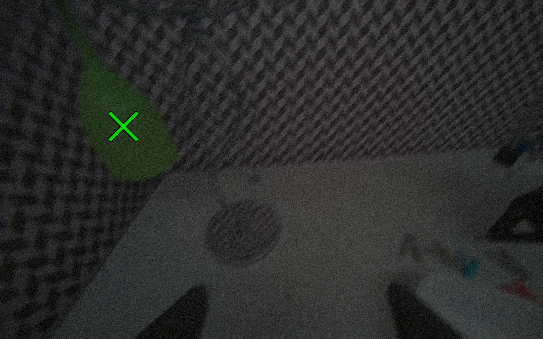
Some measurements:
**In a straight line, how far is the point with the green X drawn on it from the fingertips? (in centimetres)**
about 24.3 cm

